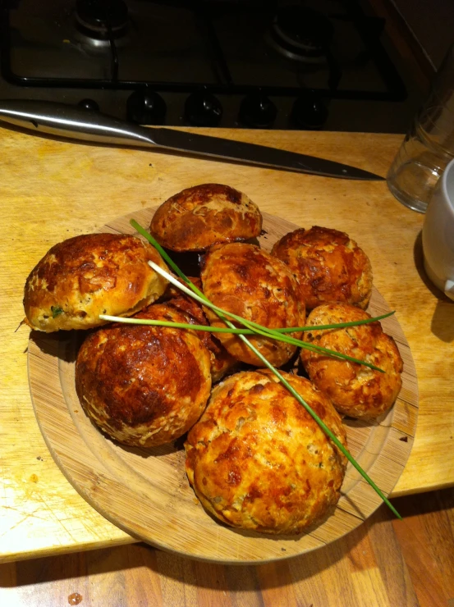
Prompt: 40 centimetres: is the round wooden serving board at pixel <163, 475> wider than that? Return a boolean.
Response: false

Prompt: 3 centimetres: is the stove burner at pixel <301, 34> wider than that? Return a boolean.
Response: true

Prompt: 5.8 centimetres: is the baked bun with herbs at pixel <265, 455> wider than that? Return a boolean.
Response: true

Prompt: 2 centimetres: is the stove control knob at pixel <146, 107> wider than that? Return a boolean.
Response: true

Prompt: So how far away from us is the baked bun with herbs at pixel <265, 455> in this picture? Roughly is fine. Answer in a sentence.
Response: The distance between the lens and the baked bun with herbs at pixel <265, 455> is 52 centimetres.

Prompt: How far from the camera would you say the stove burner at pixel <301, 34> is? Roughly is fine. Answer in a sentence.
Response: The camera sees the stove burner at pixel <301, 34> at a depth of 90 centimetres.

